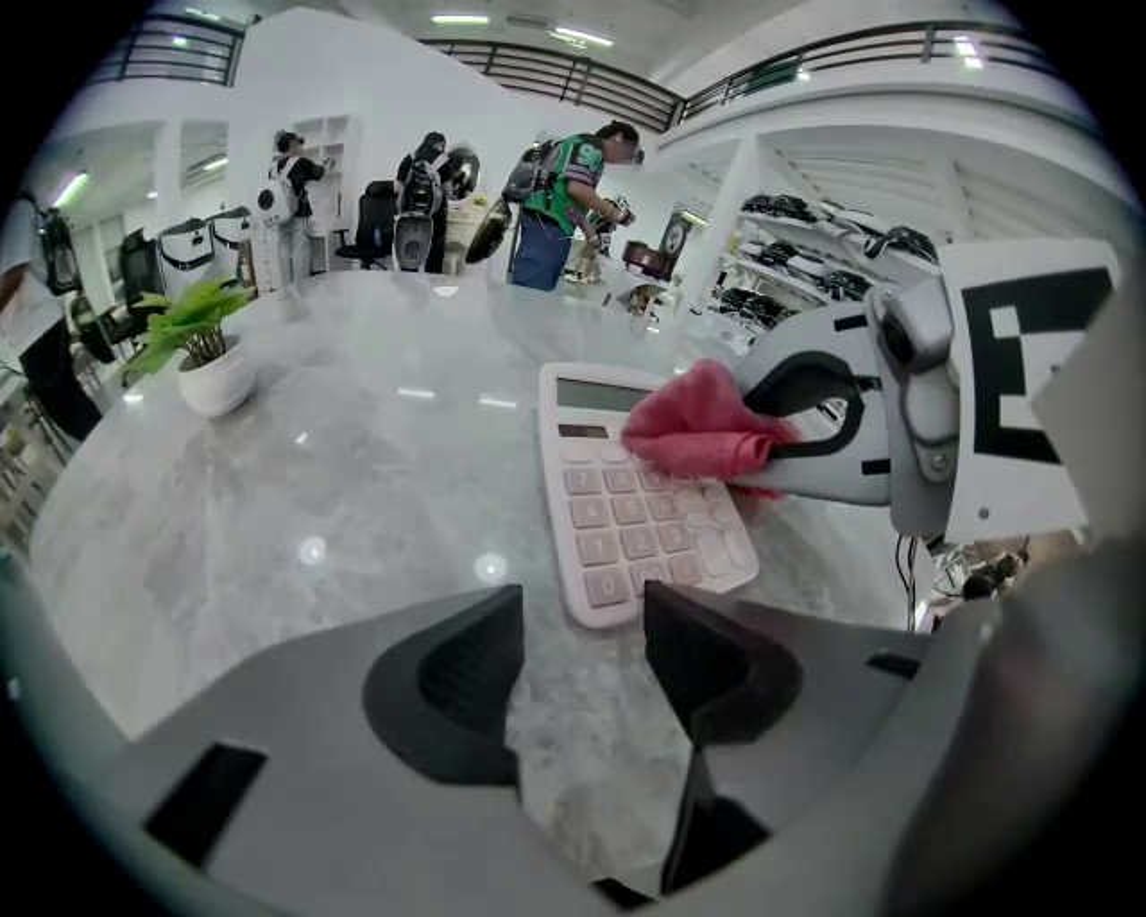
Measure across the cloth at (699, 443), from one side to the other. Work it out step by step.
Physical span ≈ 5.4 cm
Edges: (672, 476), (740, 395)
Apparent span = √((740 − 672)² + (476 − 395)²) = 106 px
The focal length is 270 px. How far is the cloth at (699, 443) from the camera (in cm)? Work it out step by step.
Depth = focal length × physical span ÷ apparent span = 270 × 5.4 ÷ 106 = 13.8 cm
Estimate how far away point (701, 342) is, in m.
0.58
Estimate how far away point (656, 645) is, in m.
0.08
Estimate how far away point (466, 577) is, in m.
0.10
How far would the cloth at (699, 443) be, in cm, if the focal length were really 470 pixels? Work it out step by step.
Depth = focal length × physical span ÷ apparent span = 470 × 5.4 ÷ 106 = 23.9 cm
